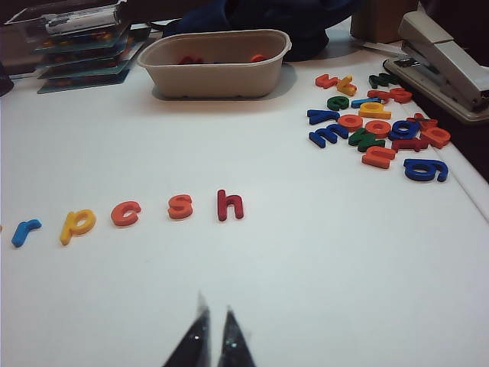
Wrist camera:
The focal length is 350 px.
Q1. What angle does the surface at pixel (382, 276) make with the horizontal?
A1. 0°.

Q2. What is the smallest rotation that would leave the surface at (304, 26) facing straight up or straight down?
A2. 84°.

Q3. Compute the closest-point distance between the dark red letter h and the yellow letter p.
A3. 10.1 centimeters.

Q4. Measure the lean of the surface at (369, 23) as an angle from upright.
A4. 2°.

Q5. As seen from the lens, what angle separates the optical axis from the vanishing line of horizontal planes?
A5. 40°.

